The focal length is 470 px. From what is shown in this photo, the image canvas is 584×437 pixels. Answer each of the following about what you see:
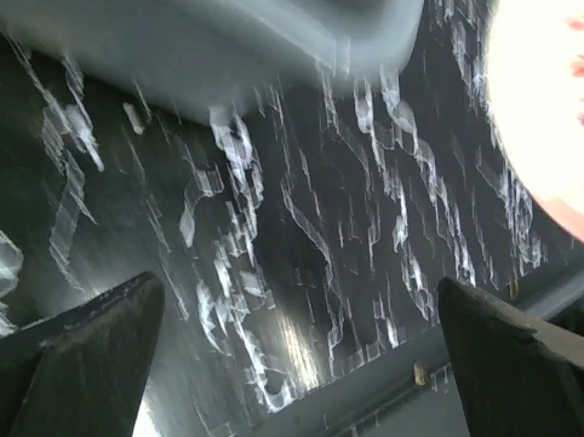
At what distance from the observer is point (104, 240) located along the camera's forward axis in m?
0.270

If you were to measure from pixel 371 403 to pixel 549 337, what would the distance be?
26.9 centimetres

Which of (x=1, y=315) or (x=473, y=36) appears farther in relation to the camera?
(x=473, y=36)

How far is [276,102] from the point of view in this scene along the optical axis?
35.2 cm

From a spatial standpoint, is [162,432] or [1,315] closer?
[1,315]

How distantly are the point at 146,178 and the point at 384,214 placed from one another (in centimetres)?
19.0

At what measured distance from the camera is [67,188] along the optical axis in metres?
0.266

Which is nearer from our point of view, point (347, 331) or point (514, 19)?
point (514, 19)

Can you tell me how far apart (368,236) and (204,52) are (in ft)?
0.682

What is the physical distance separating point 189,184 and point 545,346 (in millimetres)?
249

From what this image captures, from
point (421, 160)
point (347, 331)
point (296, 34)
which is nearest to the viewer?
point (296, 34)

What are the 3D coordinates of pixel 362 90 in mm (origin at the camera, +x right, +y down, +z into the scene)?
(60, -109, 400)

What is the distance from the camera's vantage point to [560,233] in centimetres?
51.3

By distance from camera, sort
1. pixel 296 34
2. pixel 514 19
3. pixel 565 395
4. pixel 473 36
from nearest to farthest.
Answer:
pixel 565 395
pixel 296 34
pixel 514 19
pixel 473 36

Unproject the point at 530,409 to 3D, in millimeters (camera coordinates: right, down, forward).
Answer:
(46, 37, 89)

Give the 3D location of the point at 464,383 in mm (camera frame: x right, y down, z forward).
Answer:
(47, 44, 125)

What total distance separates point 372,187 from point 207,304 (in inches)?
6.59

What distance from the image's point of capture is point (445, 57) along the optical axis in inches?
18.51

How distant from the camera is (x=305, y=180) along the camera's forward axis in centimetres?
35.0

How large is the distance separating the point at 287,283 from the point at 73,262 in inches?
5.29

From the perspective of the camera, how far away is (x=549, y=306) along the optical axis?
473 millimetres

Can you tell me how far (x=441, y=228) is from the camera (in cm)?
41.4

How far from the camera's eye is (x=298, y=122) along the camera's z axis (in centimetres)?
35.9
